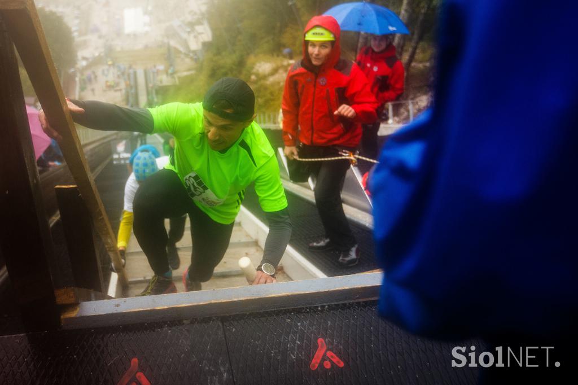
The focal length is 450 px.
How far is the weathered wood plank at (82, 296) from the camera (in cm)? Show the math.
Edges: (57, 304), (109, 296)
Actual size ≈ 21.9 cm
Apparent size = √((109 − 57)² + (304 − 296)²) = 53 px
Depth = focal length × actual size / apparent size = 450 × 21.9 / 53 = 185.9 cm
